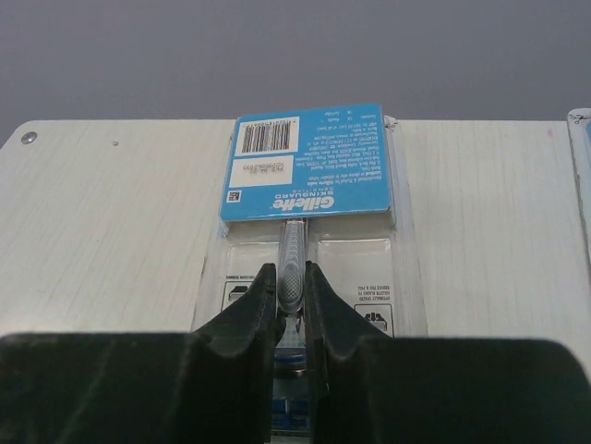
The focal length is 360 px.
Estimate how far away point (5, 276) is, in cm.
20.2
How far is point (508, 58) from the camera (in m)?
0.25
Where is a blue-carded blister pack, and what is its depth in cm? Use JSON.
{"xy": [312, 162], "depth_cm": 18.0}
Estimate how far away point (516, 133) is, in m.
0.20
